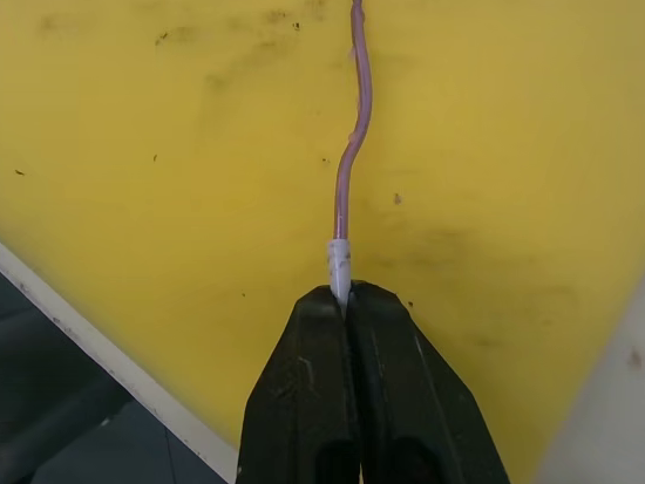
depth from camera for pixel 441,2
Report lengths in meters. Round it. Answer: 0.13 m or so.
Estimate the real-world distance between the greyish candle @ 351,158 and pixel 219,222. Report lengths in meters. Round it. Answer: Just about 0.04 m.
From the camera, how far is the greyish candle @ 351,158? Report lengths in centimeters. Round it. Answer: Maybe 12 cm.
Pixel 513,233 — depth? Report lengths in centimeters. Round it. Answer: 11 cm from the camera.
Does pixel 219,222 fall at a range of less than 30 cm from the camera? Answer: Yes
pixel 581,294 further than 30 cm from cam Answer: No
